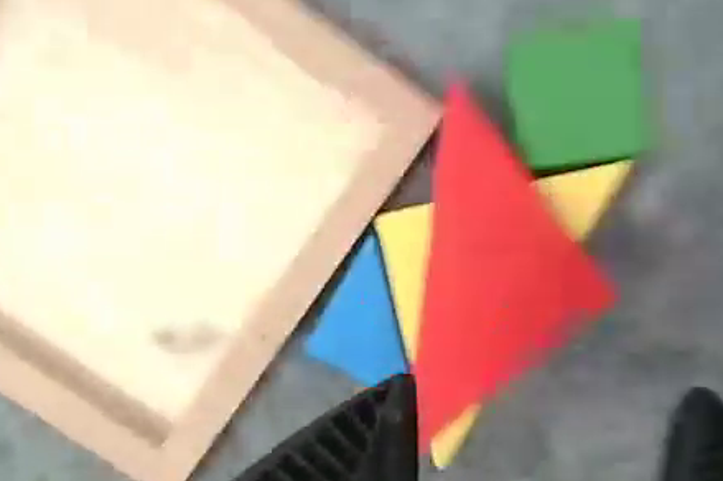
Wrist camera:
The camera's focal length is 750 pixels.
If arms enter from the left and right edges of the photo and the nearer arm always does the grasp, should the left arm take the red triangle?
Answer: No.
Which side of the image, left or right, is nearer to the red triangle?
Answer: Right.
Suppose the green square gets bumped rightward in the photo. Does that move it toward the centre?
Answer: No.
